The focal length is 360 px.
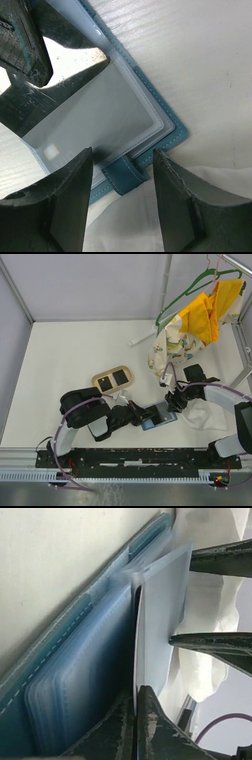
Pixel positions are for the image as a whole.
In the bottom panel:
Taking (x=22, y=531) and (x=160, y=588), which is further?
(x=160, y=588)

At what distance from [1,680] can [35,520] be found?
3.9 cm

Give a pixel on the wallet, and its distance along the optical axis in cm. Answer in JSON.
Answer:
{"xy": [70, 681], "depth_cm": 9.4}

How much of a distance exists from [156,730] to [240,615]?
57.6 cm

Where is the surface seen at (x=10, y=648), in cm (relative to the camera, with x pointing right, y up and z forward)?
(-2.7, -0.4, 8.6)

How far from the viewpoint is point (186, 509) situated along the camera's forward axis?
0.713 ft

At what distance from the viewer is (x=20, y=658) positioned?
90mm

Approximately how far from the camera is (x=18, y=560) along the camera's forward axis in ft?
0.274

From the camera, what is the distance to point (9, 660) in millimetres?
86

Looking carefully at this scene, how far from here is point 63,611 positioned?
10.6cm

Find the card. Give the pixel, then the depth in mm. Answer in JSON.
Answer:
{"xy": [138, 640], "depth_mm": 143}

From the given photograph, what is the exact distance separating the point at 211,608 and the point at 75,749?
16.7 centimetres

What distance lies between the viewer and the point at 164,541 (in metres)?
0.178

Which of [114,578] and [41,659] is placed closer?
[41,659]

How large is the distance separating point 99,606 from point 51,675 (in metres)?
0.035

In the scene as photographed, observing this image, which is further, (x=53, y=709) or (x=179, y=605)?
(x=179, y=605)

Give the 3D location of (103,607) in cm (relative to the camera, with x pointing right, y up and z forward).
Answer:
(-0.7, 0.9, 11.8)

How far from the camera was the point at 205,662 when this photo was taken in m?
0.260

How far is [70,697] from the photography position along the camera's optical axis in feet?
0.311
